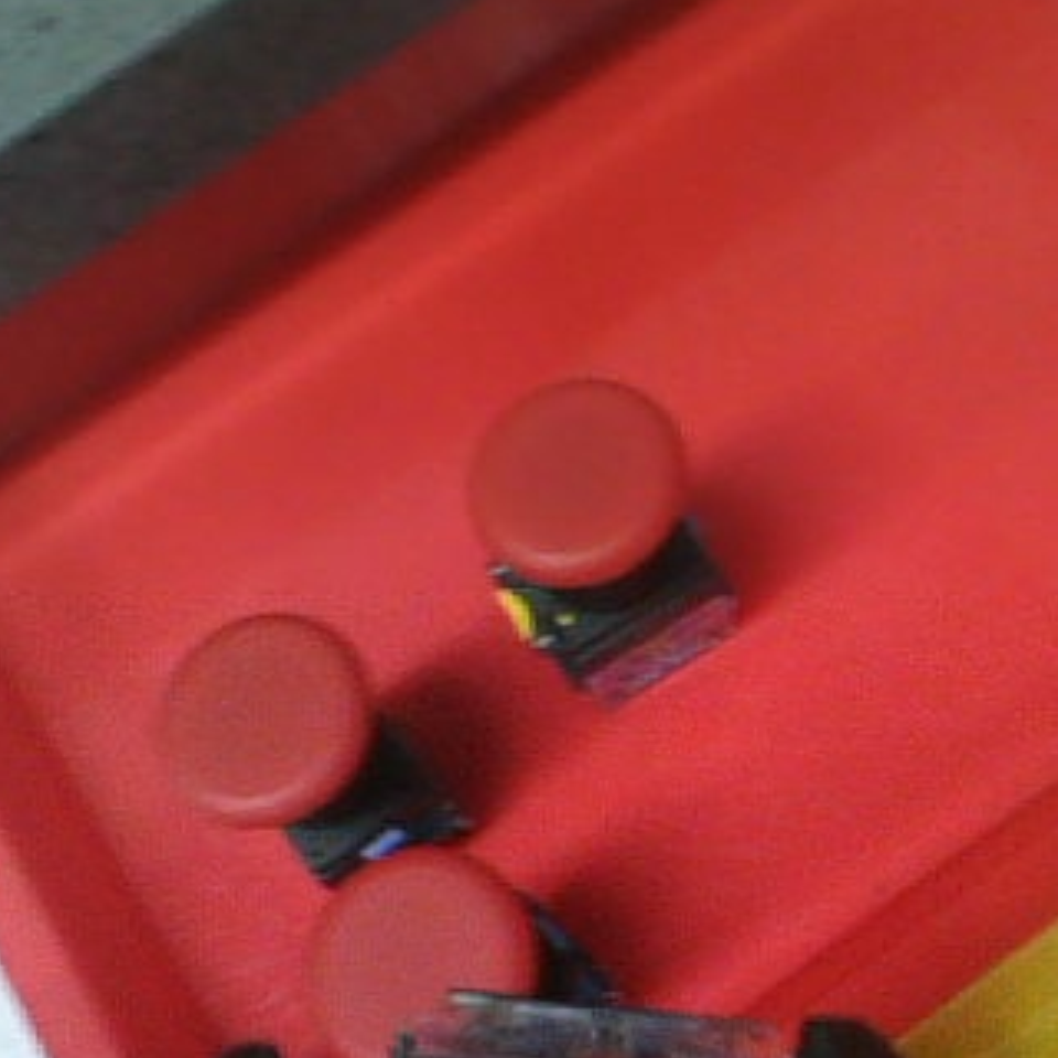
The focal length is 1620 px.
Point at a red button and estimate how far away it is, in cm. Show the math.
Pixel: (580, 471)
Edges: (471, 484), (686, 484)
Size in the image = 686 - 471 = 215 px
Physical size ≈ 3.7 cm
Depth = focal length · physical size / size in the image = 1620 · 3.7 / 215 = 27.9 cm
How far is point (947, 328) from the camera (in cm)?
35.3
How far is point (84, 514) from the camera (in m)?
0.385
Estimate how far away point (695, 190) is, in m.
0.376
